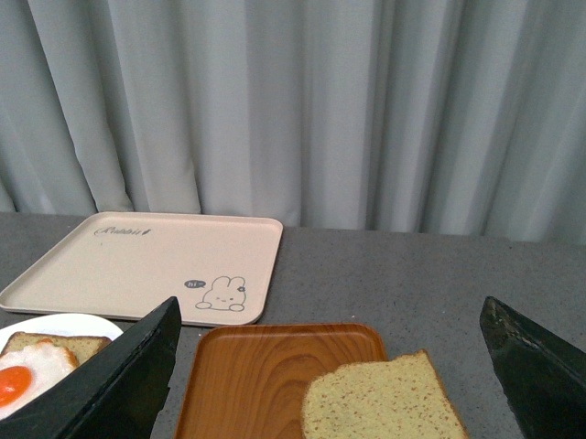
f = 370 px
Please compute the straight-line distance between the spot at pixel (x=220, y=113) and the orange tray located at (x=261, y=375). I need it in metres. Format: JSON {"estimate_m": 0.406}
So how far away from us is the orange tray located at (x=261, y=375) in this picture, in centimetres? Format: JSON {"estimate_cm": 41.4}
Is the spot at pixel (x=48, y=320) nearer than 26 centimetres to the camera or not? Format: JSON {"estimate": false}
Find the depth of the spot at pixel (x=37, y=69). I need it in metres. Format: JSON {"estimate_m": 0.580}
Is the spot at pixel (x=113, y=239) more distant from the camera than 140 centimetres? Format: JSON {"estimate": false}
